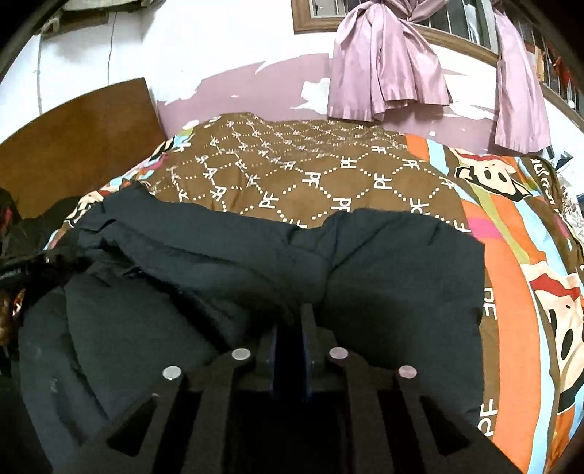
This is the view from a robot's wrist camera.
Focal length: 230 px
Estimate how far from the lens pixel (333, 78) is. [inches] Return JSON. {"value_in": 25.2}
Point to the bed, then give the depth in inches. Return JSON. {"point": [365, 182], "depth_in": 11.3}
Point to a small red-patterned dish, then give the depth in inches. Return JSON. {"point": null, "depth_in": null}
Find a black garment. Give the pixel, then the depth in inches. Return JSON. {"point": [383, 277], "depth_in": 5.2}
